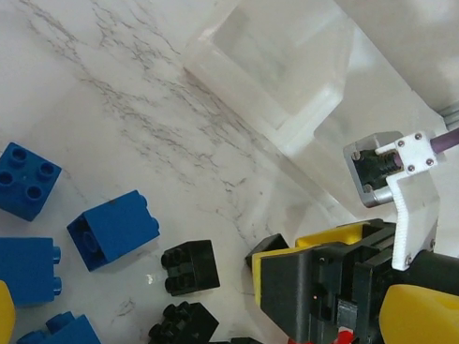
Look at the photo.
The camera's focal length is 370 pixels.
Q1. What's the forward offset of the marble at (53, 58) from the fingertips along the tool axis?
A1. 20.2 cm

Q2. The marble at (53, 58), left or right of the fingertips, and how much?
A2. left by 10.4 cm

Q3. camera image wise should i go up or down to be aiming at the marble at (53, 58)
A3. up

